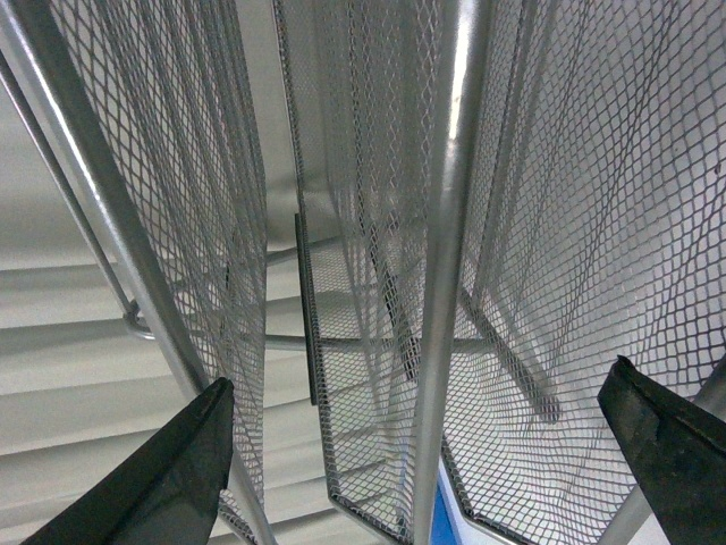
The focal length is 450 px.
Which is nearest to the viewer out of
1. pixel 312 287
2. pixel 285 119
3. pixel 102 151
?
pixel 102 151

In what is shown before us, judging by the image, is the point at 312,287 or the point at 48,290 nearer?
the point at 312,287

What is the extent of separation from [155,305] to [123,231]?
18 millimetres

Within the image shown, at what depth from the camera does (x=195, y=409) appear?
3.39 inches

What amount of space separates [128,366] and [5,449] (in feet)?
0.66

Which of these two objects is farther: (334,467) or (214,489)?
(334,467)

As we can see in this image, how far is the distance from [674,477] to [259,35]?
0.39 metres

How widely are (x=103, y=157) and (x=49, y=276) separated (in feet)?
1.39

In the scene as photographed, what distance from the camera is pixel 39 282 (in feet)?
1.38

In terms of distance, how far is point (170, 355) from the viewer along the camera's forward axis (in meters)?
0.10

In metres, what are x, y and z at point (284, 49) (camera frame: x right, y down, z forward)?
(-0.066, -0.189, 0.371)

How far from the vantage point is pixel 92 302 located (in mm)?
437

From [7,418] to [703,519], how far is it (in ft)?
2.15

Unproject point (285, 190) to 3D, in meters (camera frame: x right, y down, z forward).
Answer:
(-0.078, -0.088, 0.451)

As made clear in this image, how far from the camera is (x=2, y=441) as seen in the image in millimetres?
530

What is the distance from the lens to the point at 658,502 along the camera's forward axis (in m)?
0.08

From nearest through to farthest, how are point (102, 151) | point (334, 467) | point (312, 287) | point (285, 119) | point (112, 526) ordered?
point (112, 526)
point (102, 151)
point (334, 467)
point (312, 287)
point (285, 119)

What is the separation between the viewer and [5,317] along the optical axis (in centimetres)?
42.3

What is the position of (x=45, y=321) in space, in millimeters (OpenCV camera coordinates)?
(-309, 43, 436)

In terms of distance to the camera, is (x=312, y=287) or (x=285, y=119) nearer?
(x=312, y=287)

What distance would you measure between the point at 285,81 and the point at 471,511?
0.35 meters

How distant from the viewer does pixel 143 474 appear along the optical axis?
0.227 ft

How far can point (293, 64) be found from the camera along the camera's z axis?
14.90 inches
